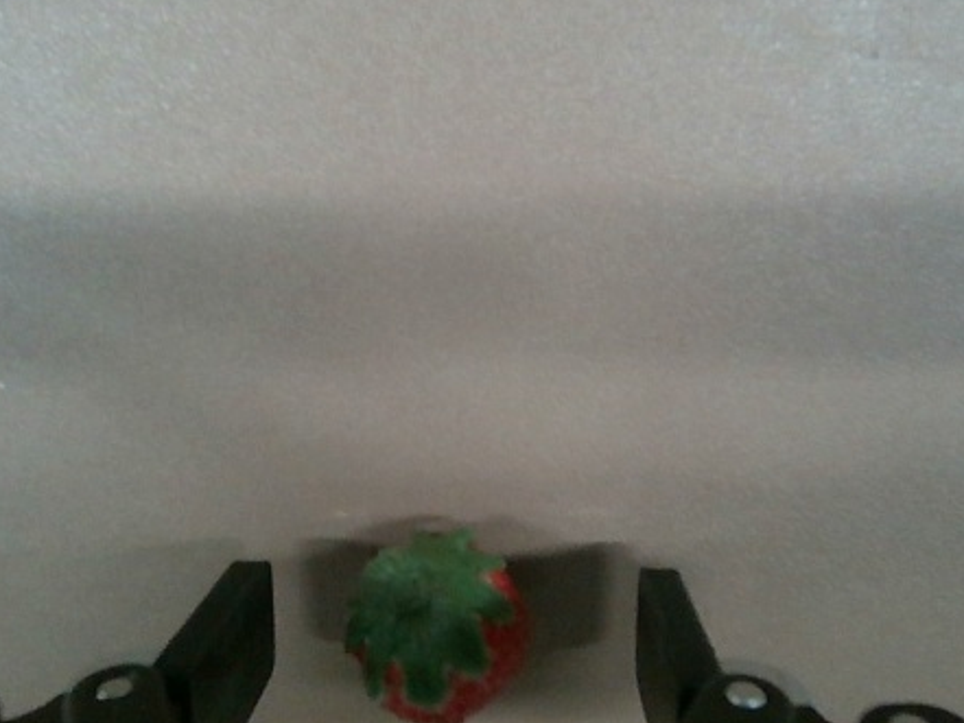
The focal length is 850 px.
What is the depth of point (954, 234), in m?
0.150
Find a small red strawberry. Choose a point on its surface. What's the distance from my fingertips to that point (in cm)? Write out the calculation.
Where the fingertips would meet: pixel (454, 633), depth ~ 16.4 cm
Small red strawberry: pixel (440, 619), depth ~ 14.2 cm
Forward = object depth - fingertip depth = 14.2 - 16.4 = -2.2 cm
Right of the fingertips ~ -0.1 cm
Down from the fingertips ~ -1.1 cm
Total distance = sqrt(forward**2 + right**2 + down**2) = sqrt((-2.2)**2 + (-0.1)**2 + (-1.1)**2) = 2.5 cm
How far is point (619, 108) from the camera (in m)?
0.145
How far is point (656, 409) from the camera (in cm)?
15.4
